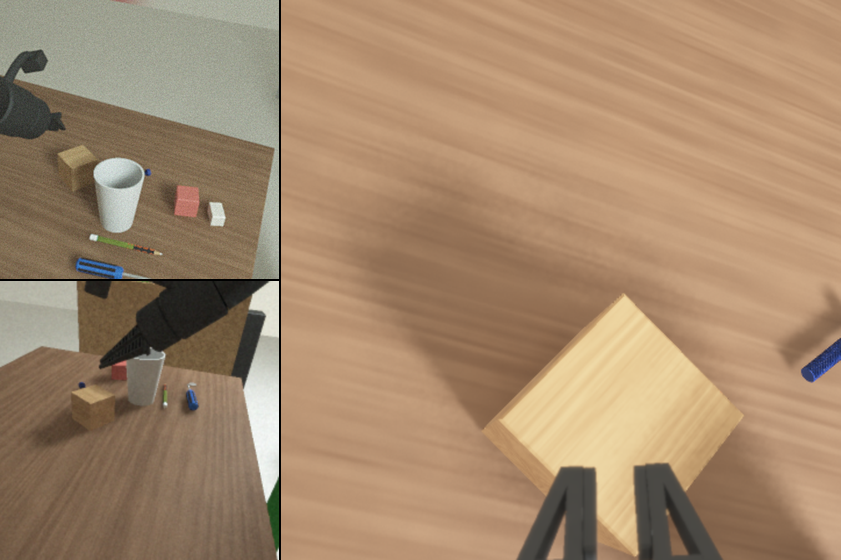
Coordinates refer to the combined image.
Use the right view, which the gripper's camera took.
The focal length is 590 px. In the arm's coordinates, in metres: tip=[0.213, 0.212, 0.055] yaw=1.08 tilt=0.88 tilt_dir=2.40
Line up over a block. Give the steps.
Block: pixel (615, 415)
Going straight down, the gripper lands at: (518, 471)
Error right in the picture: about 0.022 m
Error up in the picture: about 0.016 m
Picture right, in the arm's axes = (cos(yaw), sin(yaw)) = (cos(1.08), sin(1.08)) = (0.471, 0.882)
Picture up, in the arm's axes = (-sin(yaw), cos(yaw)) = (-0.882, 0.471)
Move = error right * picture right + error up * picture up = 0.022 * (0.471, 0.882) + 0.016 * (-0.882, 0.471) = (-0.004, 0.027) m
New position = tip + move = (0.213, 0.212) + (-0.004, 0.027) = (0.209, 0.239) m
Length of the move = sqrt((-0.004)^2 + 0.027^2) = 0.027 m
Lined up to begin with (within 0.02 m)? 0.027 >= 0.02, so no
